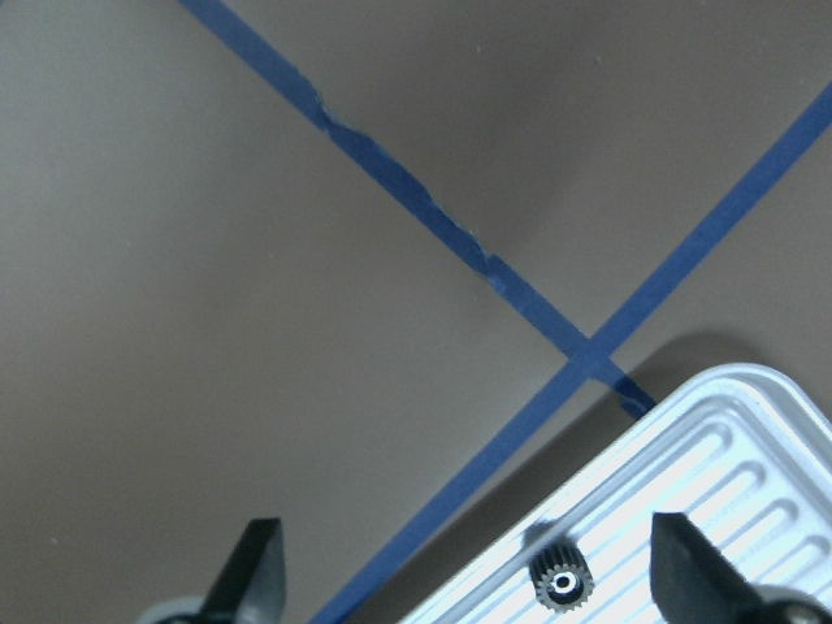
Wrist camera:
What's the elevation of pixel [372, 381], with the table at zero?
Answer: 0 mm
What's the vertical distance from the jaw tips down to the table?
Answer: 65 mm
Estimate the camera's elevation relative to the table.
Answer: 215 mm
